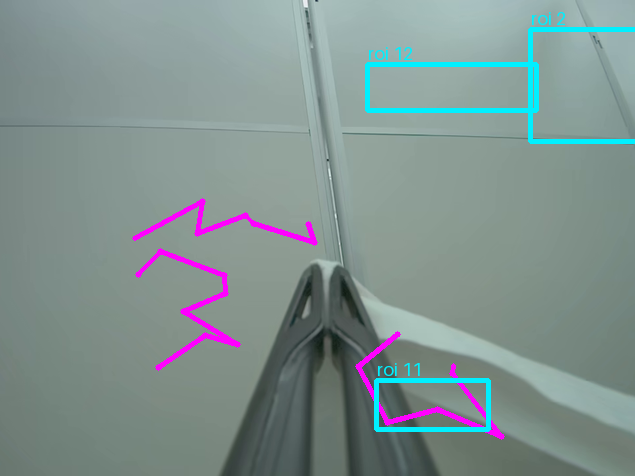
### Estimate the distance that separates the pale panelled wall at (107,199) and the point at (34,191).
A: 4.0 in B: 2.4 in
A

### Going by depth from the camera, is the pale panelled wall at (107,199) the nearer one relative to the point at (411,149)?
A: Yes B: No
A

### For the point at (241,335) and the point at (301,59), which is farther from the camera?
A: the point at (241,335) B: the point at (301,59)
B

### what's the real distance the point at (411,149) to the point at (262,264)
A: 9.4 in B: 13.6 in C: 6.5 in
B

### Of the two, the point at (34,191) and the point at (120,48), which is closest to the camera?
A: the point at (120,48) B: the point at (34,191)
B

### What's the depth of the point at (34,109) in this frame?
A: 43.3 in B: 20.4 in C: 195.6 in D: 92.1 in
B

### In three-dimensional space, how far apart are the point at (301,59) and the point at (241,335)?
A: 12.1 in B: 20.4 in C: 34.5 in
B

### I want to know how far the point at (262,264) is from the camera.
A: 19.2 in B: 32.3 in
A

